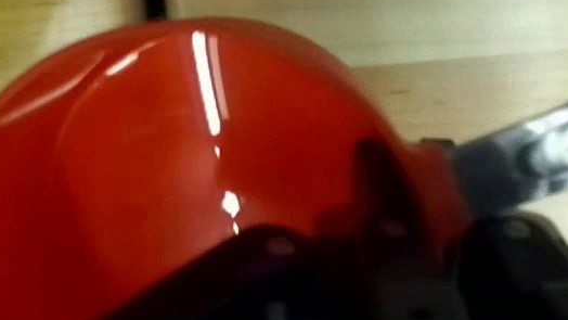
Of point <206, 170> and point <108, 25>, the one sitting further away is point <108, 25>.
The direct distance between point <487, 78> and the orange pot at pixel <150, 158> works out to 11 cm.
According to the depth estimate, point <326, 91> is 17 cm from the camera.
